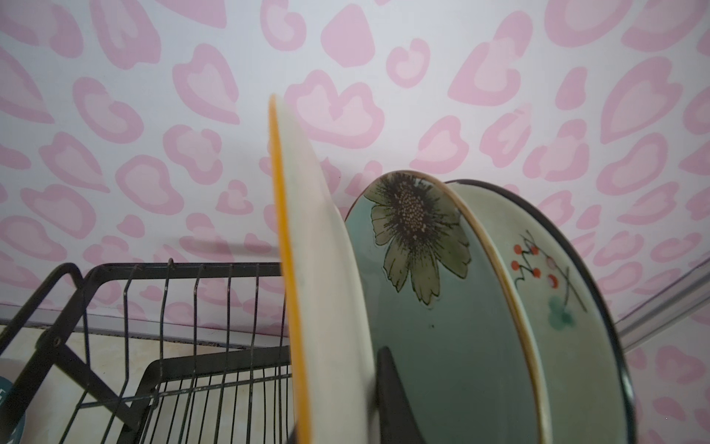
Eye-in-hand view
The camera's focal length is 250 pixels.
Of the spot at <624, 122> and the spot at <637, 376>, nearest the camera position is the spot at <624, 122>.
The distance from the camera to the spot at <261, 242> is 13.4 inches.
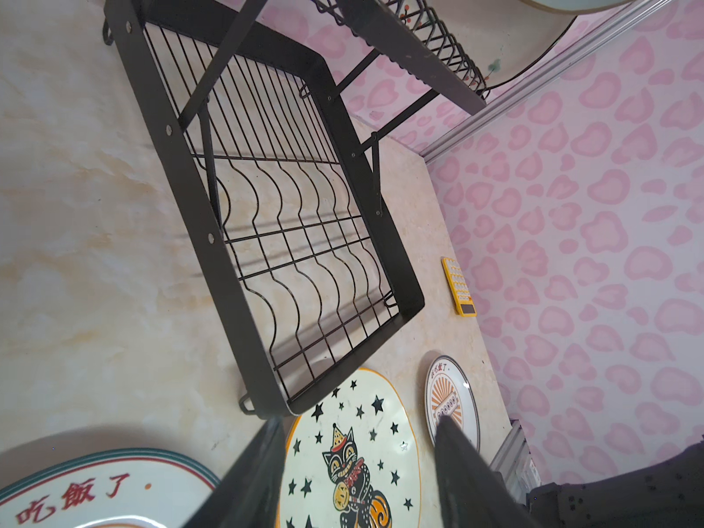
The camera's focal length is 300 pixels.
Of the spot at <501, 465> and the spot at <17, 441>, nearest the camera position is the spot at <17, 441>.
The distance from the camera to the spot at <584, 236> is 26.3 inches.
